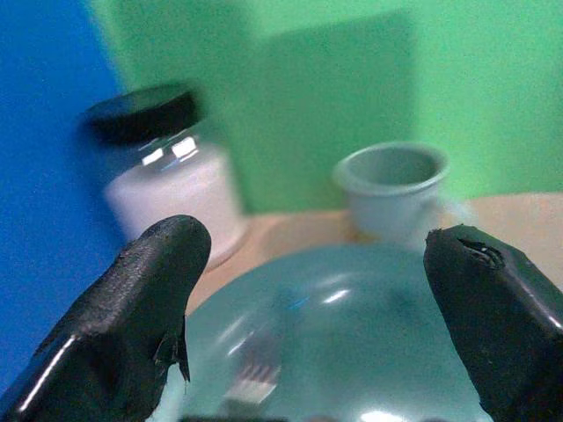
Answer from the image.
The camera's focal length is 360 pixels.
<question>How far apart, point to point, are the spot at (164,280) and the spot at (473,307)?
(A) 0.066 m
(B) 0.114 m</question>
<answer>A</answer>
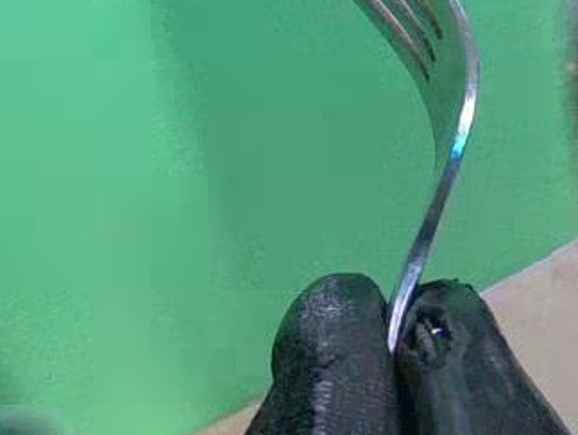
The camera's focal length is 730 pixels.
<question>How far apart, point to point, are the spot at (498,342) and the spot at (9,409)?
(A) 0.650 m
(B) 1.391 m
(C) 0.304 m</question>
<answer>C</answer>
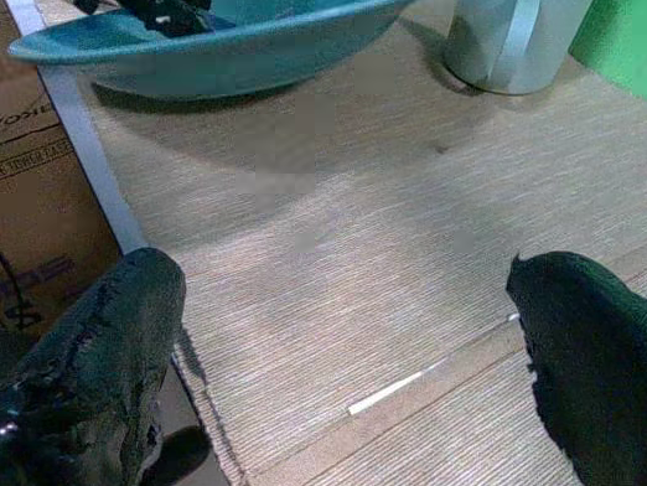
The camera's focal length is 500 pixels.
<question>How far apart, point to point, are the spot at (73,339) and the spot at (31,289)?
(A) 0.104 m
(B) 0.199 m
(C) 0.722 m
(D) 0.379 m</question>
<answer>C</answer>
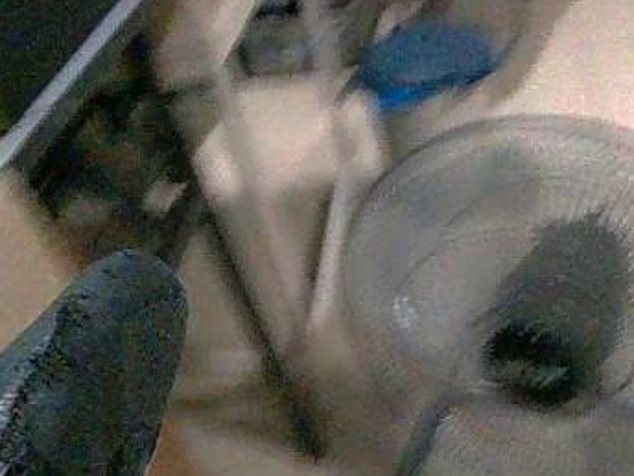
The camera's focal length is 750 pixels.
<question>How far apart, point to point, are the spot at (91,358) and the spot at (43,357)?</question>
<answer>0.005 m.</answer>
